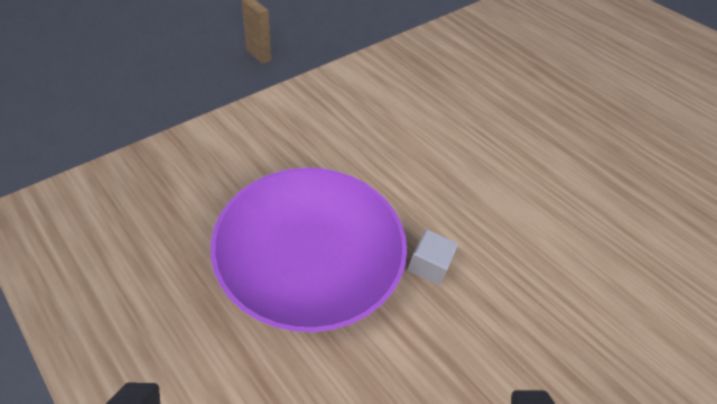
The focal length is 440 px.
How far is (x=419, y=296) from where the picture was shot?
12.17 inches

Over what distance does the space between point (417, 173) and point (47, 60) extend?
206.5cm

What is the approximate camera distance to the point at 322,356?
276 millimetres

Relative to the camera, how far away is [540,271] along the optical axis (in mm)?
334

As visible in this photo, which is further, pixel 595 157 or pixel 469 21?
pixel 469 21

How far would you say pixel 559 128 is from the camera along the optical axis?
444 millimetres

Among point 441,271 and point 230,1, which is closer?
point 441,271

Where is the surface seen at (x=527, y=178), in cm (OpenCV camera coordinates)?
(15.1, -2.1, 39.4)

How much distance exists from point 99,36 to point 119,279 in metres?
2.118

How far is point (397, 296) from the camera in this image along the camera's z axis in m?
0.307

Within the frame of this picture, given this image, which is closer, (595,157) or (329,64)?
(595,157)

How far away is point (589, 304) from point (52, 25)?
2448mm

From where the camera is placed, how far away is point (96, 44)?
194.1 cm

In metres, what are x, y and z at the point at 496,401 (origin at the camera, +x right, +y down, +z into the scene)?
(0.085, 0.122, 0.270)

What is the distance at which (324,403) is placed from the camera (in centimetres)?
25.9

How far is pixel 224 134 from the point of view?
38.9cm

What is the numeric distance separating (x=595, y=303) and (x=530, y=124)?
196 mm
